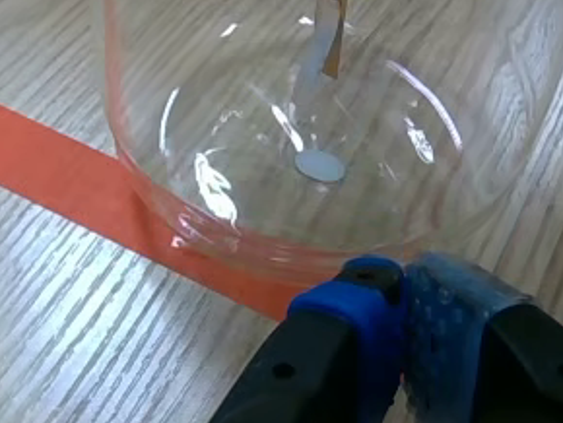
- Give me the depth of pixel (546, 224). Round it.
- 7 inches
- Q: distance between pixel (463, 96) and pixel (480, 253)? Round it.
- 2 inches
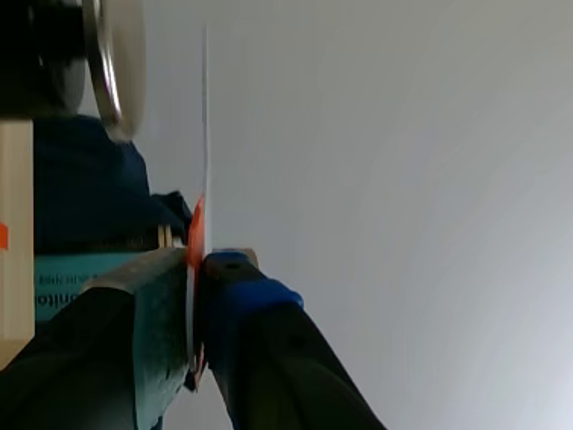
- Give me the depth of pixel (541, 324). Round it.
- 53 inches
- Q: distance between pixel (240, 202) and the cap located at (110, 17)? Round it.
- 39 inches
